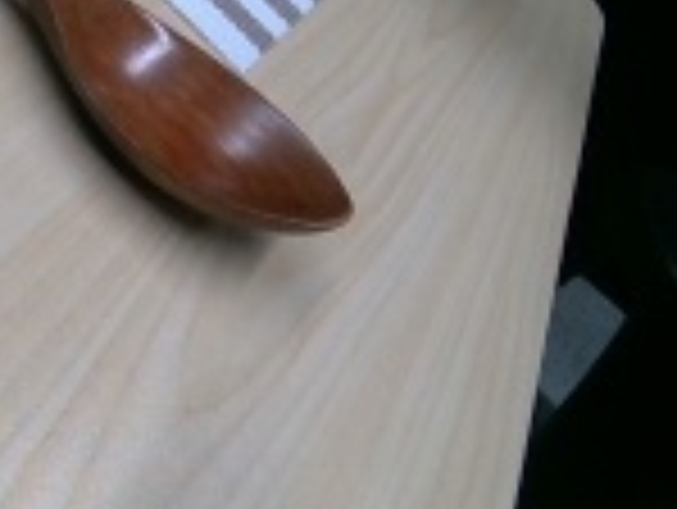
Query: Could you estimate how far the spot at pixel (38, 124) is from the camera? I need it in cm. Number only.
Result: 17.0
Query: the depth at the brown wooden spoon at (174, 97)? I need it in cm. Number only.
Result: 18.4
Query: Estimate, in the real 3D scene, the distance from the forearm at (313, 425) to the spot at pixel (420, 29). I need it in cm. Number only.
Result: forearm not found
